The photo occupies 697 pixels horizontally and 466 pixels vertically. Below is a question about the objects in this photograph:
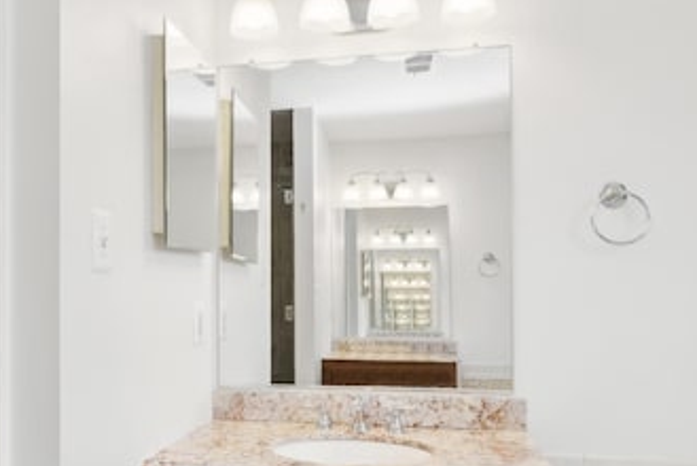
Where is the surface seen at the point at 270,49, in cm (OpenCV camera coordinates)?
(-25, -57, 232)

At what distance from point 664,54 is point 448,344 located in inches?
39.2

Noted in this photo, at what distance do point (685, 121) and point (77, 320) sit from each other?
1.69 metres

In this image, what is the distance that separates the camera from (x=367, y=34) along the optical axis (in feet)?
7.51

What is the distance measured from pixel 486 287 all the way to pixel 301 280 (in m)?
0.55

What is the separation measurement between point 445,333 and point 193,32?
1.15 meters

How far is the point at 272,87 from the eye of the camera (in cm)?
229

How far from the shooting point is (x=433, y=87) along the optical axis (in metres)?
2.23

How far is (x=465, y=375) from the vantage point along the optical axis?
2.15m

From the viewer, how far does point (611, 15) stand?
2.17 metres

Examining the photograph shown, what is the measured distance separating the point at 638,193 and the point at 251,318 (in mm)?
1175

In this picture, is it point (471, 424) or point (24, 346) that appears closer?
point (24, 346)

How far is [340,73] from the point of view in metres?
2.26

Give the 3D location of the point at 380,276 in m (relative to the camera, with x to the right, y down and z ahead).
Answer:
(0.09, 0.14, 2.23)

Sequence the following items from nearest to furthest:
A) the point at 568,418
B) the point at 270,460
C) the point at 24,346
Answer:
the point at 24,346, the point at 270,460, the point at 568,418

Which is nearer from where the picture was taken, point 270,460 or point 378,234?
point 270,460

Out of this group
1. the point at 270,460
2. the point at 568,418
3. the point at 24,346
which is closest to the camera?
the point at 24,346

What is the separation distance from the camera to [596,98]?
7.08ft

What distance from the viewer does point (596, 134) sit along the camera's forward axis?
2.15 meters

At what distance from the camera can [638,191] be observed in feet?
6.95

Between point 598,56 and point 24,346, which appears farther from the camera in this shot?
point 598,56

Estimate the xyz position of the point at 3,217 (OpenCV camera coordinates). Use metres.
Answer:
(-0.62, -0.03, 1.26)

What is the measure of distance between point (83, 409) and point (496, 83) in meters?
1.49
